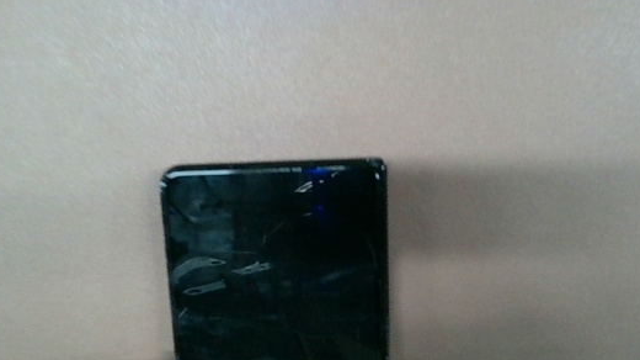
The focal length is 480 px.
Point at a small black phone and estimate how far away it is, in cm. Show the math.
Location: (277, 258)
Opposite edges: (174, 338), (386, 334)
Size in the image = sqrt((386 - 174)^2 + (338 - 334)^2) = 212 px
Physical size: about 6.8 cm
Distance = focal length * physical size / size in the image = 480 * 6.8 / 212 = 15.4 cm
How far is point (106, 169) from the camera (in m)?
0.159
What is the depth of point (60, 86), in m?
0.154
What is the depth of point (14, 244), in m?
0.163
